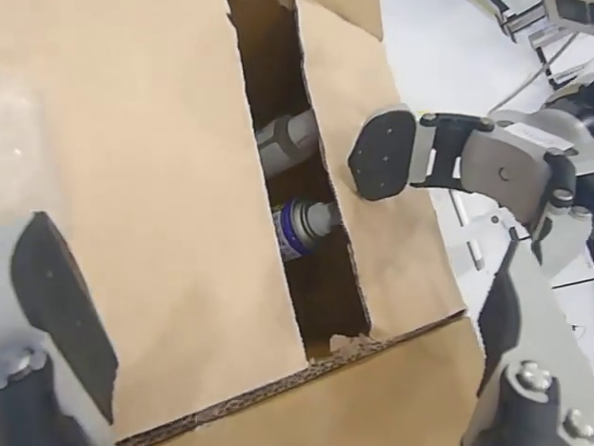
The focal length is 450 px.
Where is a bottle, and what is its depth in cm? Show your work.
Position in the image: (286, 138)
Edge pixels: (276, 119), (298, 164)
Span in the image = √((298 − 276)² + (164 − 119)²) = 50 px
Actual span ≈ 3.7 cm
Depth = focal length × actual span / span in the image = 450 × 3.7 / 50 = 33.3 cm
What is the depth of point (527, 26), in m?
4.79
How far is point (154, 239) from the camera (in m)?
0.17
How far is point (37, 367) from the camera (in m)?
0.08
